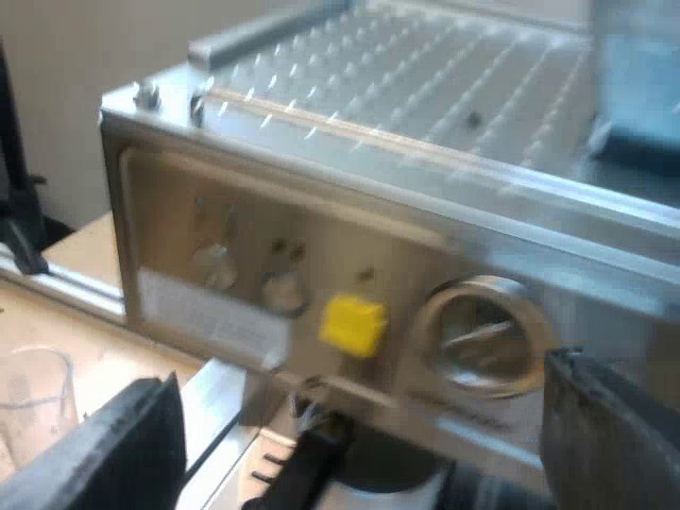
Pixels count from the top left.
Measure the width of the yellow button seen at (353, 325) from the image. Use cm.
2.4 centimetres
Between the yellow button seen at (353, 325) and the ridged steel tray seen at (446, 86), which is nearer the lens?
The yellow button
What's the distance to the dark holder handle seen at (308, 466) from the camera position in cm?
29.1 centimetres
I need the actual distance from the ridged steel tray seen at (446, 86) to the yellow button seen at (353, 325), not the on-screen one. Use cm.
13.5 centimetres
